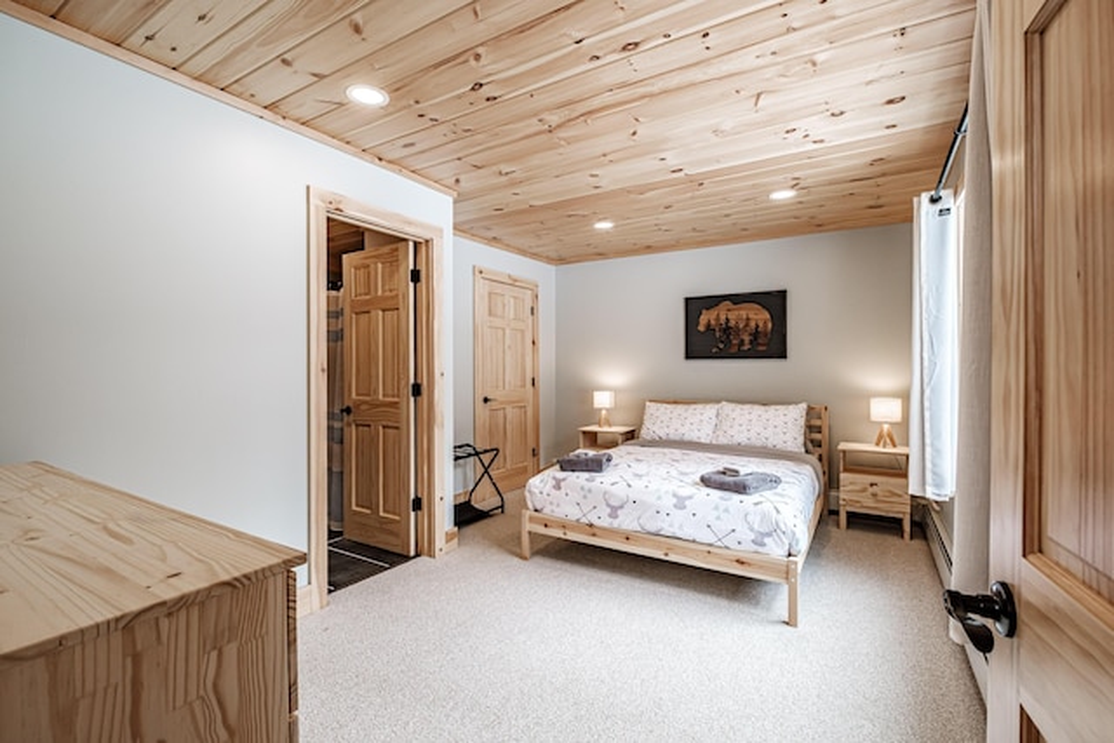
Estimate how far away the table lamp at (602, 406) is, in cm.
526.6
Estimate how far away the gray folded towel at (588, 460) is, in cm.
335.4
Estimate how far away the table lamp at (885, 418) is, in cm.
393.0
